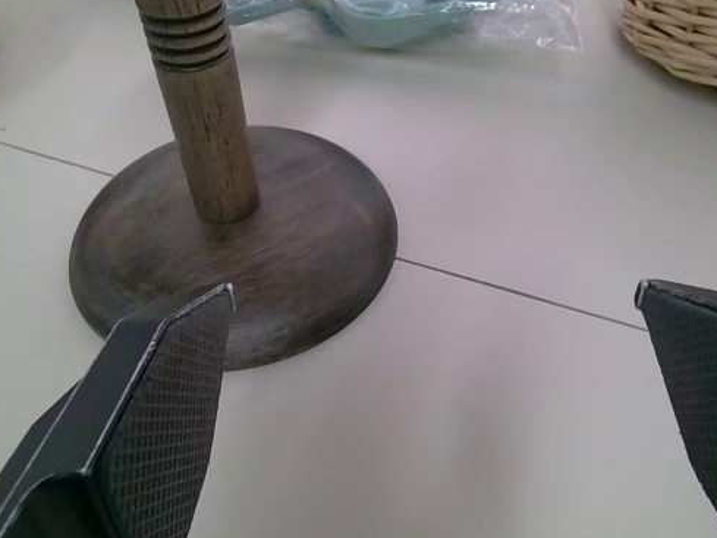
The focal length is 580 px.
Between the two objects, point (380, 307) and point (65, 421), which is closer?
point (65, 421)

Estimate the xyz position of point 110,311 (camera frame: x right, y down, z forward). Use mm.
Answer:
(-91, 16, 211)

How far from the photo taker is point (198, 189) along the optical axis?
8.77 inches

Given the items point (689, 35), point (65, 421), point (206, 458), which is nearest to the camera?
point (65, 421)

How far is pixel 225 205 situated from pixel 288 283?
1.61 inches

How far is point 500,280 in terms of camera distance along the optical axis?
0.751 feet

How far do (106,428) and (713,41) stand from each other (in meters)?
0.348

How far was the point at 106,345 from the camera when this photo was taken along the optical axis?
0.237 feet

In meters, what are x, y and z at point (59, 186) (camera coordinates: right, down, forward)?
(-0.144, -0.040, 0.277)

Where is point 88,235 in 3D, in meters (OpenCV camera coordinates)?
(-0.110, -0.014, 0.236)

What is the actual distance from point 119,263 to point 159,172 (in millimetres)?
51

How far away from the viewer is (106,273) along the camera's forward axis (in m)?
0.222

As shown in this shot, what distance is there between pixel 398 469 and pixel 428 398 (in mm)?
28

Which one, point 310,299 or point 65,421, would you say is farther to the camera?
point 310,299

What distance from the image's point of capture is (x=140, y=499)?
64mm

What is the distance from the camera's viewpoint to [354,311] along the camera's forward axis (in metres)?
0.218

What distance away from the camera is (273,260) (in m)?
0.224

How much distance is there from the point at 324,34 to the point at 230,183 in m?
0.176

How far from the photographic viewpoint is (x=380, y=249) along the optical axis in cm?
23.6

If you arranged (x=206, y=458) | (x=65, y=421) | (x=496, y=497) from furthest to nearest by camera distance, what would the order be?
(x=496, y=497) > (x=206, y=458) > (x=65, y=421)

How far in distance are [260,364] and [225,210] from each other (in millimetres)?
65

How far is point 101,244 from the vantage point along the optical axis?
23.2 cm

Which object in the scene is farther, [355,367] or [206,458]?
[355,367]
